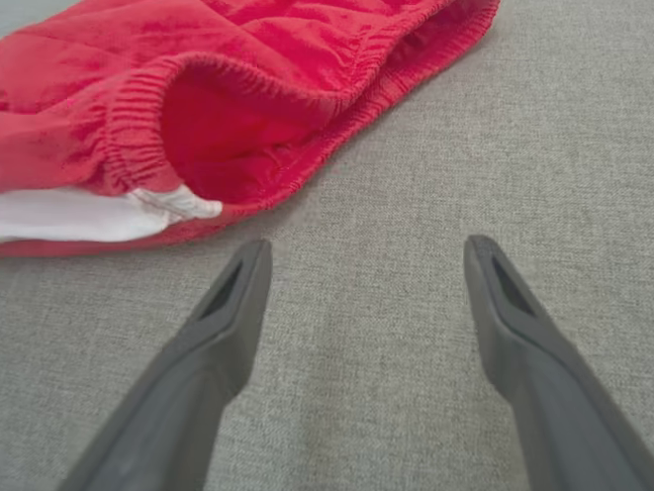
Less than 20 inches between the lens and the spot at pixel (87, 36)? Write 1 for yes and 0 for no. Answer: 1
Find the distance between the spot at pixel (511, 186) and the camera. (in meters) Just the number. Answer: 0.17
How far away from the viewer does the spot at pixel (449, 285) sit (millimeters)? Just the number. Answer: 153
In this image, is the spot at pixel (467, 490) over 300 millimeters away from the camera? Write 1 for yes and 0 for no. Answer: 0
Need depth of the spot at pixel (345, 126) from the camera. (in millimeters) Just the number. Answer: 196
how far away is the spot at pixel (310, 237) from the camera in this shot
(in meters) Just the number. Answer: 0.18
